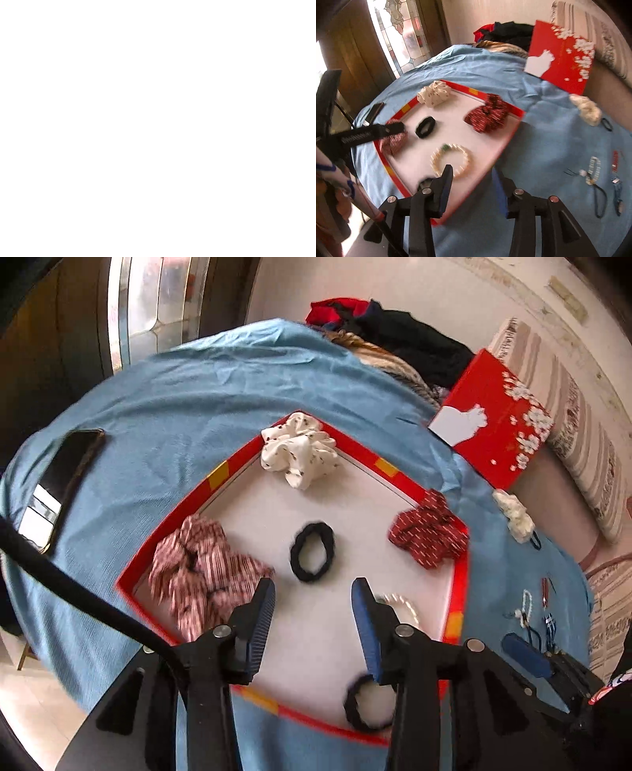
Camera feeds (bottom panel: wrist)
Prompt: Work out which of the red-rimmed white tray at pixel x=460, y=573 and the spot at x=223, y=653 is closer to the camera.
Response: the spot at x=223, y=653

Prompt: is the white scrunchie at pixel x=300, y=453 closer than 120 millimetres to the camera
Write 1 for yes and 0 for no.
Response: 0

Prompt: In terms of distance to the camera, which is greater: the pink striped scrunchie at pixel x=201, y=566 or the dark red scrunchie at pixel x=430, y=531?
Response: the dark red scrunchie

